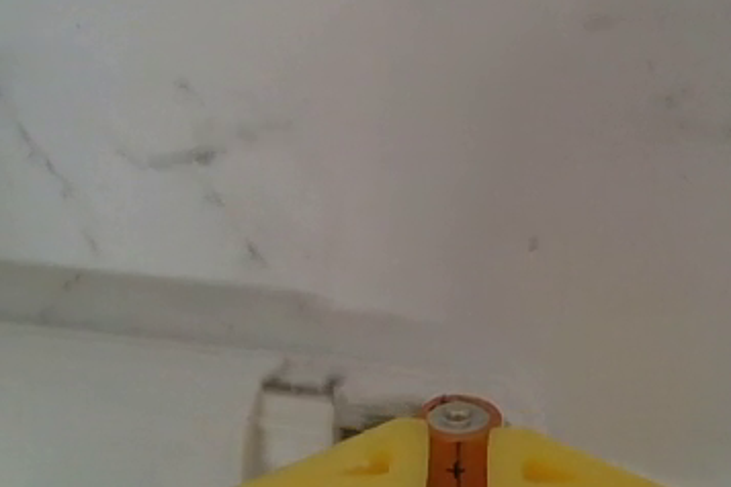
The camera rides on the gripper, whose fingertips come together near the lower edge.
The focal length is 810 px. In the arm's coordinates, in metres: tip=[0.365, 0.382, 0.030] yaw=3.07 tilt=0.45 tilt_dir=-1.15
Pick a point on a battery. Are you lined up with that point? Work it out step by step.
Battery: at (461, 422)
Spot straight below the gripper: (487, 418)
Gap right in the picture: about 0.000 m
Gap up in the picture: about 0.005 m
Picture right, in the arm's axes = (cos(yaw), sin(yaw)) = (cos(3.07), sin(3.07)) = (-0.997, 0.072)
Picture up, in the arm's axes = (-sin(yaw), cos(yaw)) = (-0.072, -0.997)
Move = gap right * picture right + gap up * picture up = 0.000 * (-0.997, 0.072) + 0.005 * (-0.072, -0.997) = (0.000, -0.005) m
Goal = tip + move = (0.365, 0.382) + (0.000, -0.005) = (0.365, 0.377) m
Distance to move = sqrt(0.000^2 + (-0.005)^2) = 0.005 m
Lined up (within 0.02 m)? 0.005 < 0.02, so yes
